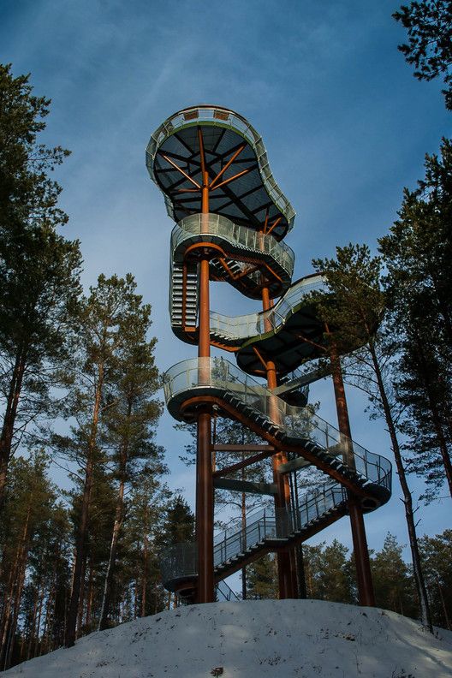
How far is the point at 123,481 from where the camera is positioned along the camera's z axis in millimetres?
23656

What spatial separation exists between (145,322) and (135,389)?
10.3ft

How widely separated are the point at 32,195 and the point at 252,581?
38.6 m

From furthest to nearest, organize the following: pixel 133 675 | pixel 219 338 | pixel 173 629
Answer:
pixel 219 338, pixel 173 629, pixel 133 675

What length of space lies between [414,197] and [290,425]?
9.90 metres

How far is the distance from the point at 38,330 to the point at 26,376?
1834 millimetres

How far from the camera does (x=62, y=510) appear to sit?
3928 cm

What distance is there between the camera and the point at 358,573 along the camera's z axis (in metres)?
19.8

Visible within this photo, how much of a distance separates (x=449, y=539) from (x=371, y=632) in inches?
1254

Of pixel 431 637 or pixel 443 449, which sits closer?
pixel 431 637

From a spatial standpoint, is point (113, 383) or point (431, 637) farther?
point (113, 383)

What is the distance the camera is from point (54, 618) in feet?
136

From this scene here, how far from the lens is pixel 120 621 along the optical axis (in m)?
44.9

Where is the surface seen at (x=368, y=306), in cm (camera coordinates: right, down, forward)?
(456, -105, 1764)

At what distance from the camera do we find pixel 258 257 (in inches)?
1036

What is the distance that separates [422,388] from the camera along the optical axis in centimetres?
1977

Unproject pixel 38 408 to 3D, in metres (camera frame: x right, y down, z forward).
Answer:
(-5.93, 2.21, 17.48)

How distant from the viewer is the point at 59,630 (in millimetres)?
43094

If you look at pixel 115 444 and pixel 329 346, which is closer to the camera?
pixel 329 346

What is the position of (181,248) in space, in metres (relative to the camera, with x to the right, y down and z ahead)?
(-2.04, -4.09, 24.98)

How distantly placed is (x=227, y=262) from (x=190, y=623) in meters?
17.7

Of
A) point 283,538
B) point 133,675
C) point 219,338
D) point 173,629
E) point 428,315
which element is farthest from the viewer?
point 219,338

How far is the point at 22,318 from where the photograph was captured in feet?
52.6
